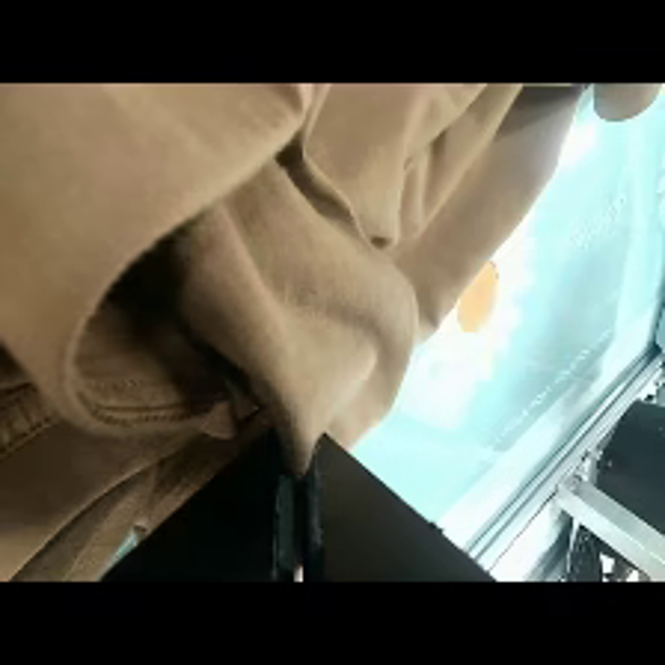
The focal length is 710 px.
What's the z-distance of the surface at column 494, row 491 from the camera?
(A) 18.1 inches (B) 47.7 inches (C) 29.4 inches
(A) 18.1 inches
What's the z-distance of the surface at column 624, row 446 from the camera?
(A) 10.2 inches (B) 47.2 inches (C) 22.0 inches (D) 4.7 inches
(C) 22.0 inches
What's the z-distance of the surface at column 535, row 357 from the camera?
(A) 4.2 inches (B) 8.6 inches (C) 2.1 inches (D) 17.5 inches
(D) 17.5 inches
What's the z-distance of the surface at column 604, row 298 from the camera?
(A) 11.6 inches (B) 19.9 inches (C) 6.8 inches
(B) 19.9 inches
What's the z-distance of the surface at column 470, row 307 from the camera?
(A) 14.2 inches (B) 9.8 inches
(A) 14.2 inches
